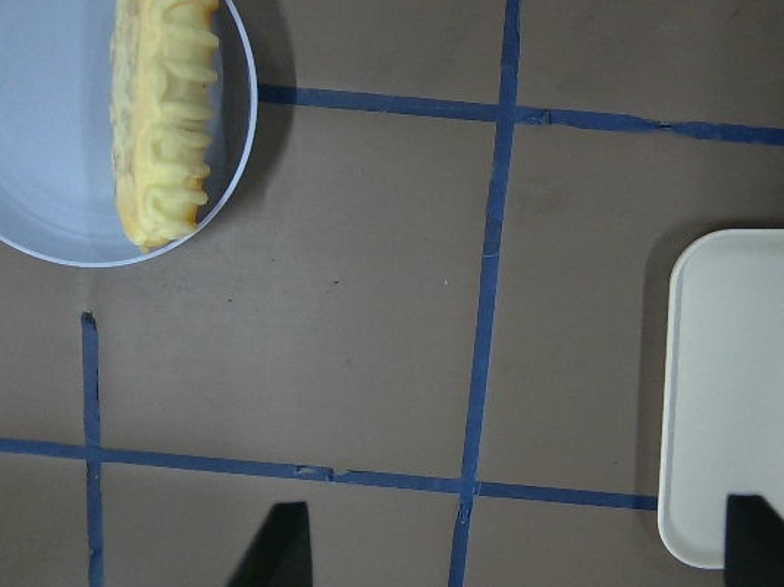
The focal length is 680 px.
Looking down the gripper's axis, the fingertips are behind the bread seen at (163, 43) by 18.9 cm.
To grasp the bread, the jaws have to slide left.
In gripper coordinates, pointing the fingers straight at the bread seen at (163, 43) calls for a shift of 15.8 cm to the left and 14.7 cm up.
